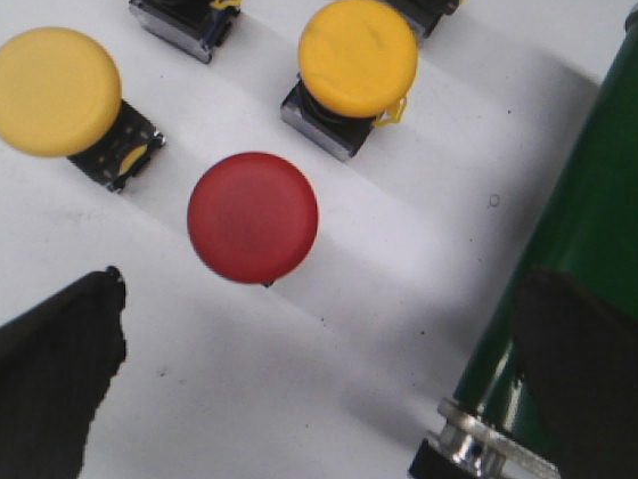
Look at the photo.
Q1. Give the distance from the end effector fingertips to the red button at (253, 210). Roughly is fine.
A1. Roughly 0.06 m.

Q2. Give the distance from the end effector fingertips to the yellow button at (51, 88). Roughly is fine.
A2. Roughly 0.11 m.

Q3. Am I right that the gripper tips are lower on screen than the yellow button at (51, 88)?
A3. Yes.

